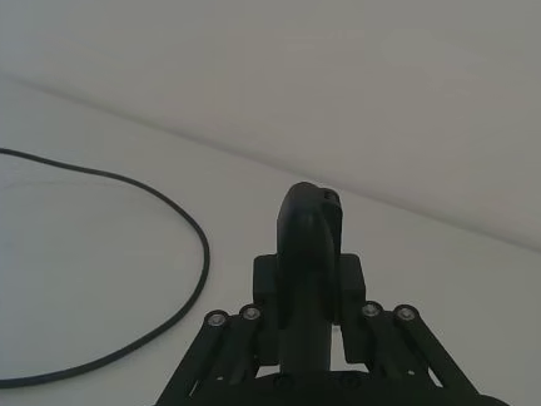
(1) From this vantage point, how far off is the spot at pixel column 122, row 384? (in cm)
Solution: approx. 28.5 centimetres
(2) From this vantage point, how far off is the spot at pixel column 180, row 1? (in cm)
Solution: approx. 45.2 centimetres
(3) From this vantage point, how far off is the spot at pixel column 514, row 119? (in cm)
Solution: approx. 35.6 centimetres
